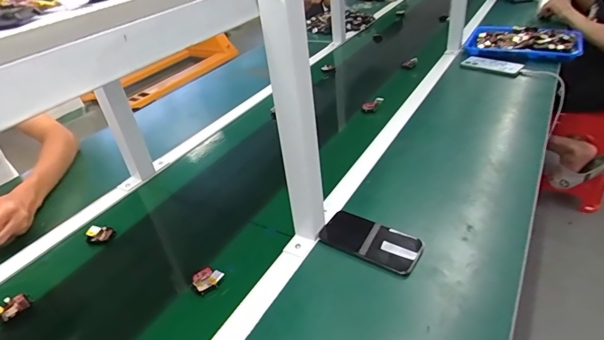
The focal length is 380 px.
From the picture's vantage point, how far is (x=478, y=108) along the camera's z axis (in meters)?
0.92

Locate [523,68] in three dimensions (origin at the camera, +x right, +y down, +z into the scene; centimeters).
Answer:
(57.5, -26.3, 99.6)

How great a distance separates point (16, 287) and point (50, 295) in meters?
0.23

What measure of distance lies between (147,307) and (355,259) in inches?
30.35

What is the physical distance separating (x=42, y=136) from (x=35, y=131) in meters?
0.02

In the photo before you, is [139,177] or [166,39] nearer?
[166,39]

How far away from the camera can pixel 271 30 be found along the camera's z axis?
18.12 inches

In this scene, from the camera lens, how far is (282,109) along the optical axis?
1.697 ft

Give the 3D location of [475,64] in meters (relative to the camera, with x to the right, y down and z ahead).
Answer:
(0.476, -0.290, 1.056)

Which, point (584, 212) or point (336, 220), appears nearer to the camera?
point (336, 220)

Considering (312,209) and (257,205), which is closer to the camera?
(312,209)

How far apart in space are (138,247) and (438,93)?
91.4 centimetres

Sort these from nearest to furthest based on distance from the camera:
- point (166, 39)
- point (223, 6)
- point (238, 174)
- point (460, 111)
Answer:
point (166, 39)
point (223, 6)
point (238, 174)
point (460, 111)

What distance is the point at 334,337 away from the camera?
0.49 metres

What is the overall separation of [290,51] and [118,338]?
954 millimetres

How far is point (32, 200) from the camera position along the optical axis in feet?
2.47

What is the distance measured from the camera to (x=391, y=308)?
511mm

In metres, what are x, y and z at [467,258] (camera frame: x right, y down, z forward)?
(0.245, 0.131, 0.569)

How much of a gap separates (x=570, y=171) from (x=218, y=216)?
4.010 ft

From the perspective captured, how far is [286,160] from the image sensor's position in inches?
22.26

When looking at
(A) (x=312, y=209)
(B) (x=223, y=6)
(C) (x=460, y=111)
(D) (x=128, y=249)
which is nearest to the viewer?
(B) (x=223, y=6)

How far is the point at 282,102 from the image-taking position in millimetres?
511

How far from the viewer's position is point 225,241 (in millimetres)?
805
